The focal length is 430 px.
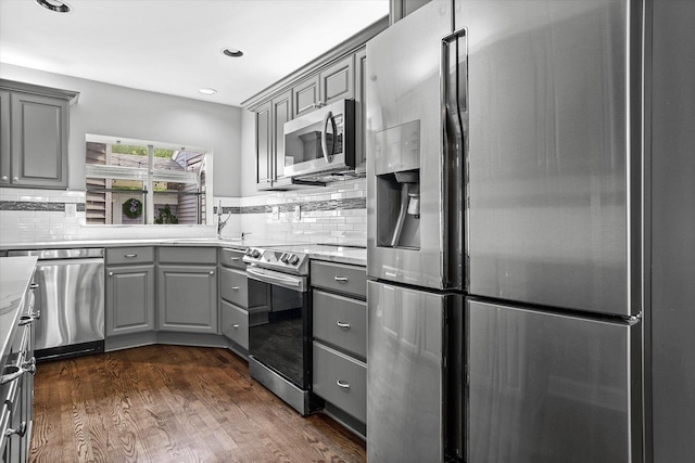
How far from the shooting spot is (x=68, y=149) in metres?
3.84

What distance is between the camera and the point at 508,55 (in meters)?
1.24

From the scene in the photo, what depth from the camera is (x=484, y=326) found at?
1311 millimetres

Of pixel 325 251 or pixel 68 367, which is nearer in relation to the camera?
pixel 325 251

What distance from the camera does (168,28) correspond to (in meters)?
3.03

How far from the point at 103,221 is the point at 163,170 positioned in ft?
2.58

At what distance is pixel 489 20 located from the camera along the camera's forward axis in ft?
4.23

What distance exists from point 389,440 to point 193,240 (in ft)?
9.85

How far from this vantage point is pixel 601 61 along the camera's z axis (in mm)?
1033

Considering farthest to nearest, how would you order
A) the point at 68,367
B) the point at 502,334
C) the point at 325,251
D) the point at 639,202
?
1. the point at 68,367
2. the point at 325,251
3. the point at 502,334
4. the point at 639,202

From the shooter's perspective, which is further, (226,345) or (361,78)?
(226,345)

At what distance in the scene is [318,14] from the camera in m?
2.82

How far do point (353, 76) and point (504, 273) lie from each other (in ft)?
6.27

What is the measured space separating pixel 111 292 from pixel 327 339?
7.40ft

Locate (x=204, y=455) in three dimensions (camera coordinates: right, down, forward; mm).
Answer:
(-663, 1044, 2006)

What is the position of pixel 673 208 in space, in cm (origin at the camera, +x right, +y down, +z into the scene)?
(76, -5, 100)

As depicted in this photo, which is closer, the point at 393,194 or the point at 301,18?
the point at 393,194

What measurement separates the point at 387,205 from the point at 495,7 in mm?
787

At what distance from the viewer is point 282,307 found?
260 centimetres

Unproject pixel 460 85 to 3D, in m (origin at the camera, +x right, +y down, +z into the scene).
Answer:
(0.37, -0.48, 1.41)

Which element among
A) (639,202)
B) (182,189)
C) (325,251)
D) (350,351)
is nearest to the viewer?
(639,202)

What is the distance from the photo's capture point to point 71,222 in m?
3.97

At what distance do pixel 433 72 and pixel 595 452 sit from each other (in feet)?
3.96
